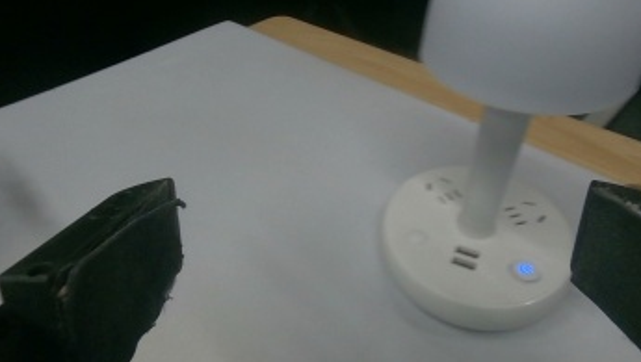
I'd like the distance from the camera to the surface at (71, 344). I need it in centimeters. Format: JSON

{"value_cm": 5.8}

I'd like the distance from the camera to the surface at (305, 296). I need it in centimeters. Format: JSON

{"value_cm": 25.9}

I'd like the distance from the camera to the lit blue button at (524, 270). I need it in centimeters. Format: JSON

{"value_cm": 22.4}

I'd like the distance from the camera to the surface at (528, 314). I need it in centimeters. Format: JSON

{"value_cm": 21.4}

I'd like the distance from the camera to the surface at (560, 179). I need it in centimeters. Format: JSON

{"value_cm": 31.9}

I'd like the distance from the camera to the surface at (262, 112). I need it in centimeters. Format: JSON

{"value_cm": 41.7}

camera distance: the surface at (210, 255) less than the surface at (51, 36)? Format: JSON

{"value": true}

